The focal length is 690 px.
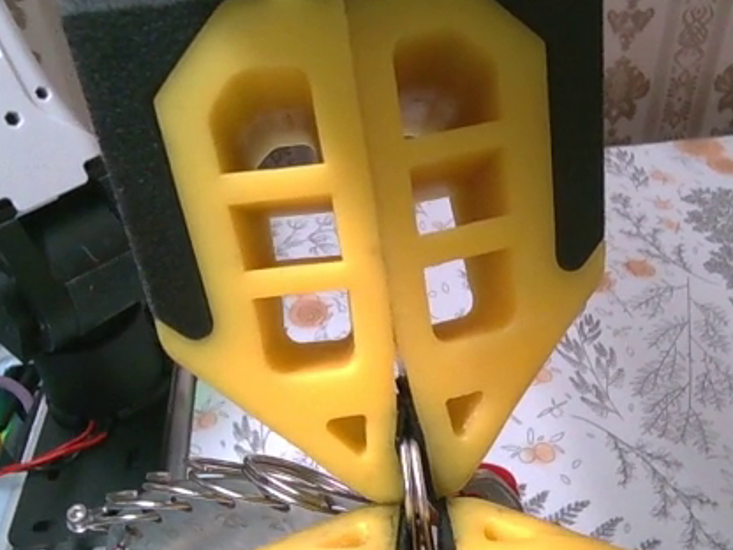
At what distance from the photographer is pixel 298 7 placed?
0.067 meters

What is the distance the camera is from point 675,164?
0.604 meters

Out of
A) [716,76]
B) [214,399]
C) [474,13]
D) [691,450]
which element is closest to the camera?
[474,13]

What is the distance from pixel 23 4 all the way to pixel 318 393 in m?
0.613

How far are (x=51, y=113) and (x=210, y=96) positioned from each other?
0.280 meters

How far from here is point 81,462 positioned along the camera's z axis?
1.257 ft

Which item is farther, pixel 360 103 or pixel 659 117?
pixel 659 117

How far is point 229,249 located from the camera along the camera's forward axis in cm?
7.6

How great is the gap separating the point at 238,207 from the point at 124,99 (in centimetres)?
1.5

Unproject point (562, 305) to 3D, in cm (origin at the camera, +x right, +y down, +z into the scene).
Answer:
(2.4, 0.4, 8.3)

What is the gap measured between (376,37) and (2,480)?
1.307ft

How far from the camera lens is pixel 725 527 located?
0.330 meters

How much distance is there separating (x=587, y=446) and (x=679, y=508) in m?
0.056

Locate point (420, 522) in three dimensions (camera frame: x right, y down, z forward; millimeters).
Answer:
(7, 32, 88)

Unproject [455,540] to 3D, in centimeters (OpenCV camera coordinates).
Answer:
(1.0, 3.0, 7.7)

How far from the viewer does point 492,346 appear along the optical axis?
3.30 inches

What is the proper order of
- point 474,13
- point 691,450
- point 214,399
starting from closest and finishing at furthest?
1. point 474,13
2. point 691,450
3. point 214,399

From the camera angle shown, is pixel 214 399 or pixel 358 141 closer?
pixel 358 141

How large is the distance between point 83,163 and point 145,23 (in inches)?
11.11

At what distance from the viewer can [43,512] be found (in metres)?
0.360

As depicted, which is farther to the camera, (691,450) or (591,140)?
(691,450)

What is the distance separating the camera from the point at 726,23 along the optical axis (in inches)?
25.87

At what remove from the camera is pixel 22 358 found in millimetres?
347
